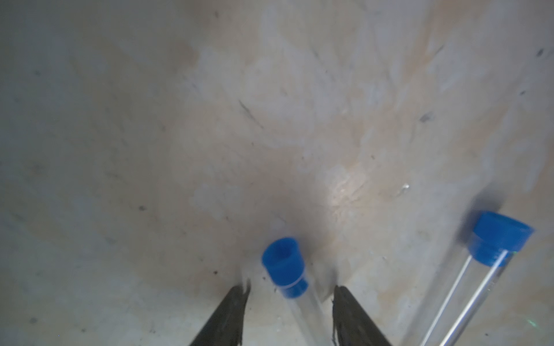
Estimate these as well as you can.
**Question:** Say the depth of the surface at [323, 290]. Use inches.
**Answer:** approximately 3.7 inches

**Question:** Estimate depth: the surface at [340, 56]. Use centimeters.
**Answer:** approximately 6.2 centimeters

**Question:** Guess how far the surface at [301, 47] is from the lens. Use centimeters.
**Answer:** approximately 6.1 centimeters

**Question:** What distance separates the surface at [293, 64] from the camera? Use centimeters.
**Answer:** approximately 6.2 centimeters

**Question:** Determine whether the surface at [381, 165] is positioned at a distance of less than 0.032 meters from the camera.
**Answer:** no

